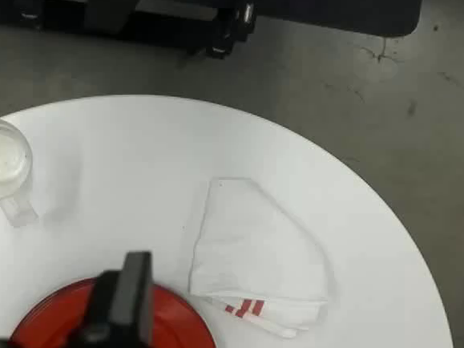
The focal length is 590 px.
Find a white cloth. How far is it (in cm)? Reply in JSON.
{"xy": [258, 276], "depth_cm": 74.9}
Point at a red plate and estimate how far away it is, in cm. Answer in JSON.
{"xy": [183, 341], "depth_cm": 71.6}
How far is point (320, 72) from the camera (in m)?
1.573
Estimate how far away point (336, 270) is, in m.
0.772
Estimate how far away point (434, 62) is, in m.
1.637
